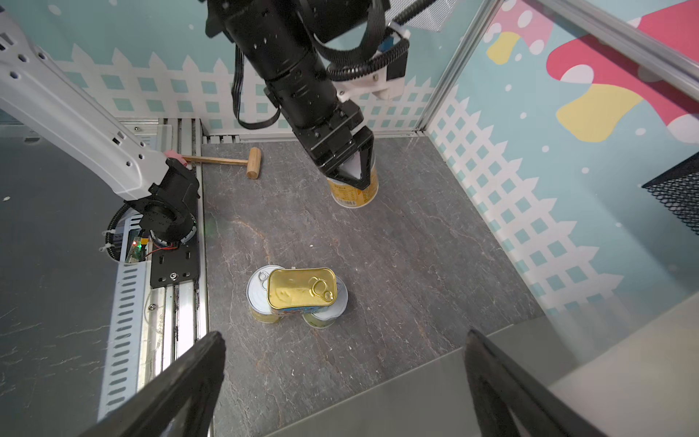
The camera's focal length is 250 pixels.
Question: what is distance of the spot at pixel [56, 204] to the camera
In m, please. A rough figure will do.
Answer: 0.44 meters

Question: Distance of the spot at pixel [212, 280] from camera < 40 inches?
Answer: yes

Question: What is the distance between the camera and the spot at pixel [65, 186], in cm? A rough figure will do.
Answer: 46 centimeters

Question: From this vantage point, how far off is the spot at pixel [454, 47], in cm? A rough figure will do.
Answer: 71 centimeters

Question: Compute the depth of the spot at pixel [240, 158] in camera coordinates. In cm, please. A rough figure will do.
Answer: 60 centimeters

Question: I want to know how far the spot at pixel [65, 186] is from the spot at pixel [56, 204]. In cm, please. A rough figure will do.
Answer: 4 centimeters

